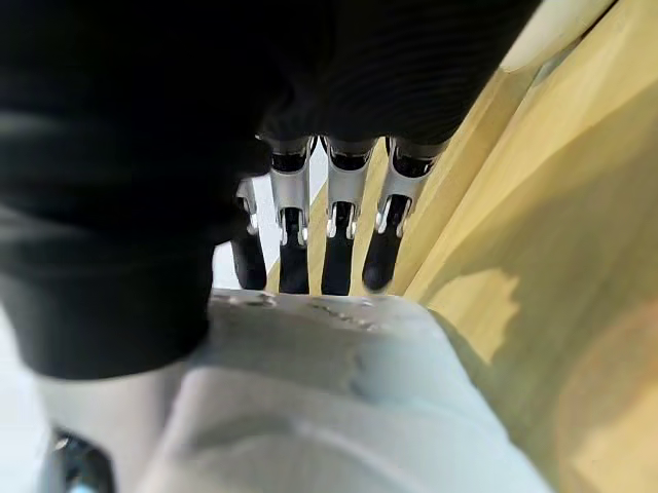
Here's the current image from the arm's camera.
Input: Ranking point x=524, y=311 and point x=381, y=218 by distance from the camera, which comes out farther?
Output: Point x=381, y=218
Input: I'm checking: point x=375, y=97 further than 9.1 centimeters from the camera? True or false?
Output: False
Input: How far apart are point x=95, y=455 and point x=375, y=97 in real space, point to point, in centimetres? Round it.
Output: 8 centimeters
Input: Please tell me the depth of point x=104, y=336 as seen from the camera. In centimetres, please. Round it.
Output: 5 centimeters
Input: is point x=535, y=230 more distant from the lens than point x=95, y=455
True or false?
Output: True
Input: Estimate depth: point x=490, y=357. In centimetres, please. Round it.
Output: 6 centimeters
